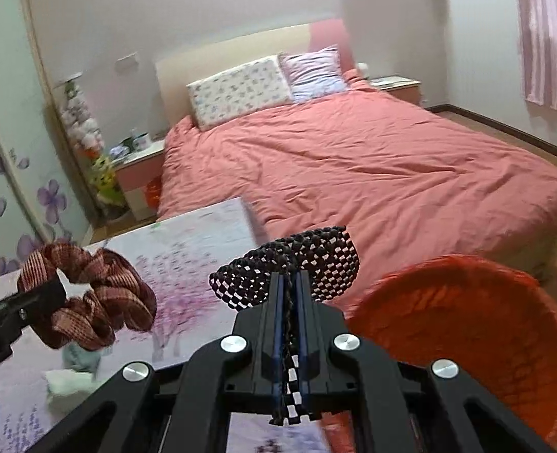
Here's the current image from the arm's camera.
point (x=428, y=63) further from lens than point (x=77, y=80)
a) No
b) Yes
b)
Of point (x=378, y=44) and point (x=378, y=291), is the latter farther from the camera?
a) No
b) Yes
a)
Is distance camera to point (x=273, y=100) smaller than 10 ft?
a) No
b) Yes
b)
Which object, point (x=526, y=373) or point (x=172, y=435), has more distance to the camera?
a) point (x=172, y=435)
b) point (x=526, y=373)
b)
Give an estimate of the distance between point (x=172, y=435) and point (x=273, y=100).
a) 4.1 ft
b) 7.1 ft
b)
